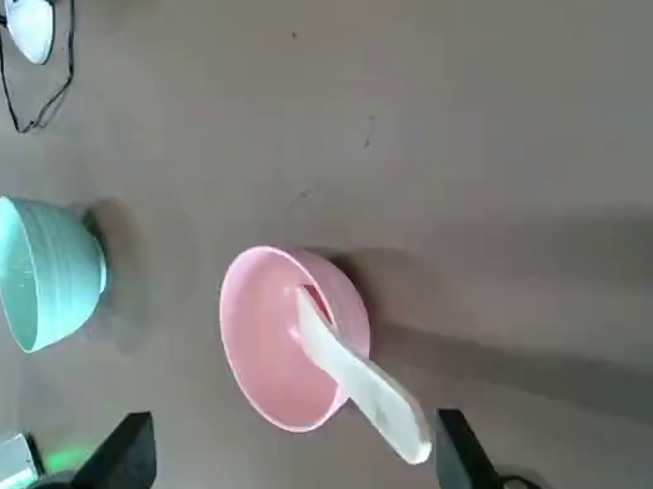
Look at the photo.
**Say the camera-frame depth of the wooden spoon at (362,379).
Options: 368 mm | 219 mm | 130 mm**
219 mm

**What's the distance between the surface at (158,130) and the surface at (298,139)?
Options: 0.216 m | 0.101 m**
0.216 m

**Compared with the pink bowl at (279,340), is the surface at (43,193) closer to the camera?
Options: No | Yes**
No

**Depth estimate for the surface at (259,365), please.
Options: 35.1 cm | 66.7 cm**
35.1 cm

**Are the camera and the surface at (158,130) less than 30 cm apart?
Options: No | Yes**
No

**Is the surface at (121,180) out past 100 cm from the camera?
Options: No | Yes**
No

